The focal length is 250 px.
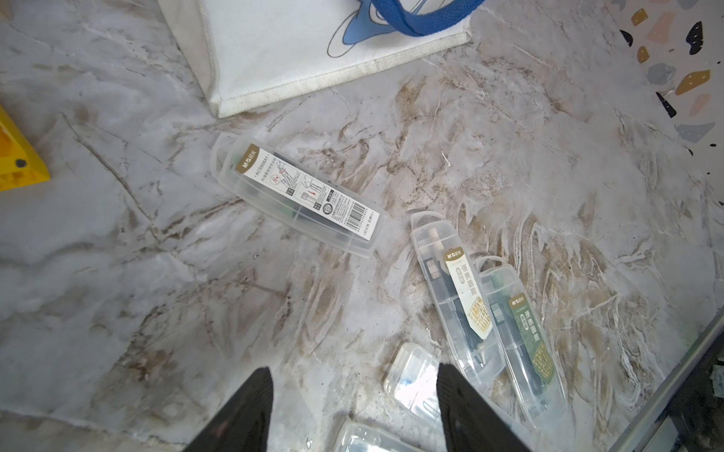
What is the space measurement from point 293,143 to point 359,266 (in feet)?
0.38

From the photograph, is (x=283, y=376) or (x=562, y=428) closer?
(x=283, y=376)

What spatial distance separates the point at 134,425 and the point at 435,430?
0.20 m

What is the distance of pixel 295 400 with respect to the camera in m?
0.18

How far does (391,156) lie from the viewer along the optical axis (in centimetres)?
24.7

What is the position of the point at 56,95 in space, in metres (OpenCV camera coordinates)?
(-0.208, -0.090, 0.175)

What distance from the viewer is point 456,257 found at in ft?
0.72

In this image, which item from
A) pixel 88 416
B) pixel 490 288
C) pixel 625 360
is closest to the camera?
pixel 88 416

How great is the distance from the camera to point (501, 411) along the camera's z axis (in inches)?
8.66

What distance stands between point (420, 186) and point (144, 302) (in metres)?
0.23

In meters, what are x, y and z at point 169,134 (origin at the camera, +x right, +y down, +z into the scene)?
(-0.142, -0.071, 0.192)

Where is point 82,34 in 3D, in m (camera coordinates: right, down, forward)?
(-0.204, -0.140, 0.189)

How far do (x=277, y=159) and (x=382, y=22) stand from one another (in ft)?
0.49

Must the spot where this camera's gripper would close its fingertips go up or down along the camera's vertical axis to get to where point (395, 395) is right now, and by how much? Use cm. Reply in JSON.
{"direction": "down", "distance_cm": 6.3}

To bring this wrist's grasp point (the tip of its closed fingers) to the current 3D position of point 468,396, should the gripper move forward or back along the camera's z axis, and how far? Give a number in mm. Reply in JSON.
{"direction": "back", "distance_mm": 20}

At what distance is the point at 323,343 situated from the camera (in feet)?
0.62

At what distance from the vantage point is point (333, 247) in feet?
0.68

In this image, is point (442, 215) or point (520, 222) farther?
point (520, 222)

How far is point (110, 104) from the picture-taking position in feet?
0.60

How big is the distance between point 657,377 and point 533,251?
20.1 cm

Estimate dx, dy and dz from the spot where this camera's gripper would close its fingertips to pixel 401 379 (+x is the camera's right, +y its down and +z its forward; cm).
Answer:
(3.3, 5.2, 9.8)

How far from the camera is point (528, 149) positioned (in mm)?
307

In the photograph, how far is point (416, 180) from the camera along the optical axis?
249mm

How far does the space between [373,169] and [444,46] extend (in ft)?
0.61

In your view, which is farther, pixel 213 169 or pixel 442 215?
pixel 442 215

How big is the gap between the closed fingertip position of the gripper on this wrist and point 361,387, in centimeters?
11.1

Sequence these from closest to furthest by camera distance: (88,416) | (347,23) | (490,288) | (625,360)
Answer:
(88,416)
(347,23)
(490,288)
(625,360)
